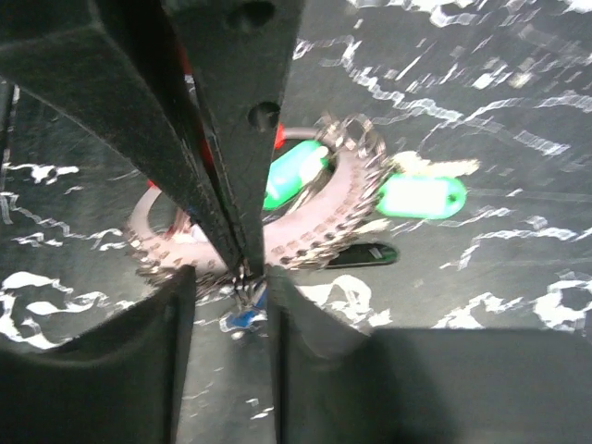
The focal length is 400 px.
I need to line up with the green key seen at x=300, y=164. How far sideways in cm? right by 3.6
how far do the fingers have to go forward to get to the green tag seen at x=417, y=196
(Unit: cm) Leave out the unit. 7.3
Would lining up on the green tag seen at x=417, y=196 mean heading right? yes
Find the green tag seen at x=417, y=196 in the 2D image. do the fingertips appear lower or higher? lower
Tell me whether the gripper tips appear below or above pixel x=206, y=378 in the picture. above
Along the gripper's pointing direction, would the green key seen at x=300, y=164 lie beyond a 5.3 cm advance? yes
